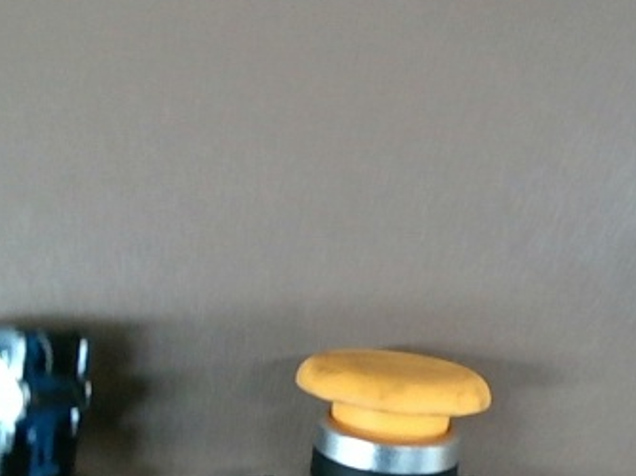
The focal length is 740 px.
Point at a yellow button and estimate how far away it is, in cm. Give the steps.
Position in the image: (393, 396)
Endpoints: (308, 393), (491, 401)
Size in pixels = sqrt((491 - 308)**2 + (401 - 393)**2) = 183 px
Physical size ~ 3.5 cm
Distance = focal length * physical size / size in pixels = 740 * 3.5 / 183 = 14.2 cm
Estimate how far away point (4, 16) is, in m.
0.186
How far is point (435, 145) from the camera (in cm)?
17.6
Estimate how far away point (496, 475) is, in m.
0.170
